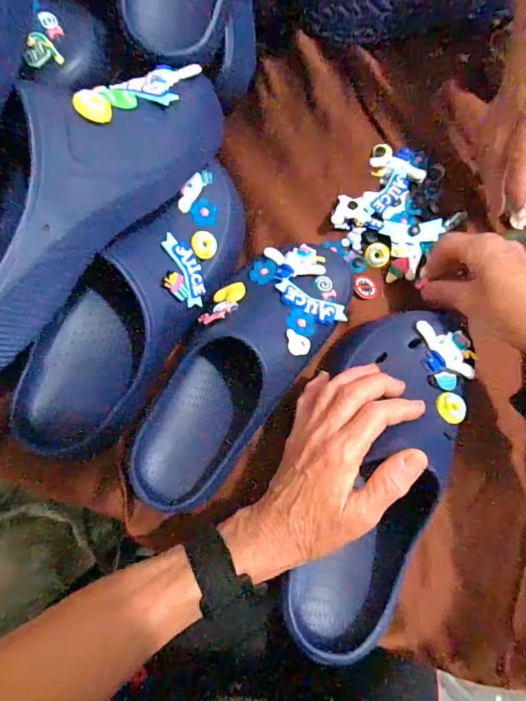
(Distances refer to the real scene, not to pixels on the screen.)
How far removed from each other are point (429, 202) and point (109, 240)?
1.043 ft

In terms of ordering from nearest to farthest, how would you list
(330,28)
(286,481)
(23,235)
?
(23,235), (286,481), (330,28)

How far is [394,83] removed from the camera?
0.492 meters

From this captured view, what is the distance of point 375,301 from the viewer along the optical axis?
0.422 metres

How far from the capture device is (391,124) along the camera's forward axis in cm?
47.9

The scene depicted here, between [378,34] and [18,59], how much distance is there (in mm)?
396

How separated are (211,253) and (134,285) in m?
0.084

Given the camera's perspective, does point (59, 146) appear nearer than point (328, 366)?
Yes

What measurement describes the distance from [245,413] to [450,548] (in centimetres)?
21.0

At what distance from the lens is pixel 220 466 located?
37.9cm

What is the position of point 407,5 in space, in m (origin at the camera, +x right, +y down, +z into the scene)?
(0.152, -0.365, 0.461)

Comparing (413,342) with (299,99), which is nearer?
(413,342)

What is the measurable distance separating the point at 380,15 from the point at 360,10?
0.075 feet

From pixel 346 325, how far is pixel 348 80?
11.56 inches

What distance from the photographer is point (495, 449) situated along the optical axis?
0.393 m

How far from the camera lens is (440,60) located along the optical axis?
0.480 m

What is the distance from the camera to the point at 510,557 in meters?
0.367

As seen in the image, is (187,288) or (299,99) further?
(299,99)

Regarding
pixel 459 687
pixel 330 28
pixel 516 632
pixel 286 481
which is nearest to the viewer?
pixel 286 481

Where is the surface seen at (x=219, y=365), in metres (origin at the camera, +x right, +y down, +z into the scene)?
(-0.039, 0.013, 0.391)

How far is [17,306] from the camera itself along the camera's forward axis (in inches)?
10.94

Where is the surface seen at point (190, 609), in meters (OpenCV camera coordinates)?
(-0.044, 0.160, 0.269)

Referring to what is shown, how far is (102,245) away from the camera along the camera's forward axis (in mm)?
320
